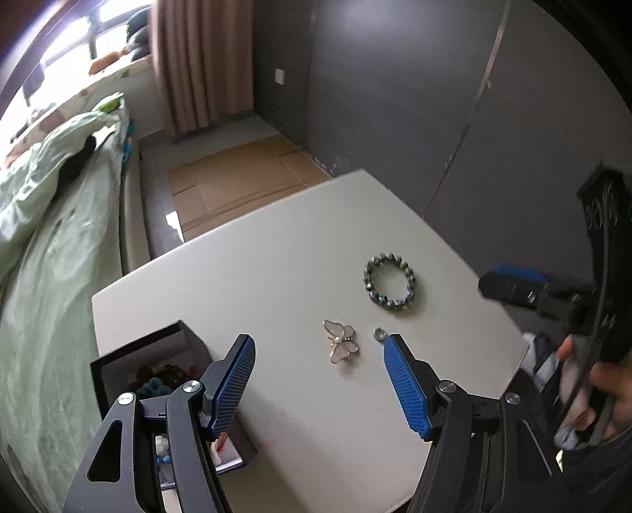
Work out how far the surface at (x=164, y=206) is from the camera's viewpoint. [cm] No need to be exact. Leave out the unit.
89
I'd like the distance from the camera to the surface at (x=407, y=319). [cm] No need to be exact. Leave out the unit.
24
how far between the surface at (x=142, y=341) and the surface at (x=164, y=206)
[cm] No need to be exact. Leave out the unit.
98
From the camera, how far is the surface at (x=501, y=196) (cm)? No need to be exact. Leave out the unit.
44
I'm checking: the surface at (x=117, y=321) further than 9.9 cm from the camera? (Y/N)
Y.
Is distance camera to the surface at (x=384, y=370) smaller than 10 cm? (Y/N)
N.
